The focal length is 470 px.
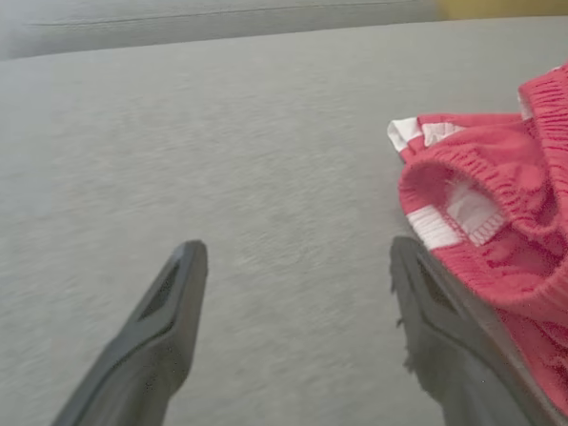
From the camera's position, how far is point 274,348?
15.6 cm

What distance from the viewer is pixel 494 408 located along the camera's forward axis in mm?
66

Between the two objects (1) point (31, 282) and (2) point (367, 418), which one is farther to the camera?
(1) point (31, 282)

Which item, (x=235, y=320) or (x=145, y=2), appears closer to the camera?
(x=235, y=320)

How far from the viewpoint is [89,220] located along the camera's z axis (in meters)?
0.194

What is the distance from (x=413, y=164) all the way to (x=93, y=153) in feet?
0.496

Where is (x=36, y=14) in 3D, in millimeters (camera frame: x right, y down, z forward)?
(-257, -207, 485)

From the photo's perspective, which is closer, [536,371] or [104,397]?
[104,397]

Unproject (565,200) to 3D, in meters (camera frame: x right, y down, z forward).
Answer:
(0.095, -0.004, 0.153)

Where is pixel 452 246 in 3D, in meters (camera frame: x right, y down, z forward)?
(0.066, 0.013, 0.179)

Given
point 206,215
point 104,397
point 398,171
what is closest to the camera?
point 104,397

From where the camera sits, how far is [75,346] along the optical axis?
154 mm

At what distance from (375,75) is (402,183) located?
13.5cm

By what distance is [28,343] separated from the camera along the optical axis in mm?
154

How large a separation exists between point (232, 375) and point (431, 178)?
11.1 centimetres

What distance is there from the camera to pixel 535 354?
0.512 feet

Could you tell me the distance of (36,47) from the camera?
47.9cm

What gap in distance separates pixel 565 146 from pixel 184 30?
0.436 m

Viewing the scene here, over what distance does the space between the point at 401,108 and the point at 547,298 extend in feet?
0.515

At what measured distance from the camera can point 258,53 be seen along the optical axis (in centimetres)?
33.1

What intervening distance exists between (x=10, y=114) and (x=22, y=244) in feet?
0.362

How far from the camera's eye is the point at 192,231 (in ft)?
0.627

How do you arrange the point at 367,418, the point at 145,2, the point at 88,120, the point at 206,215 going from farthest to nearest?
the point at 145,2 → the point at 88,120 → the point at 206,215 → the point at 367,418
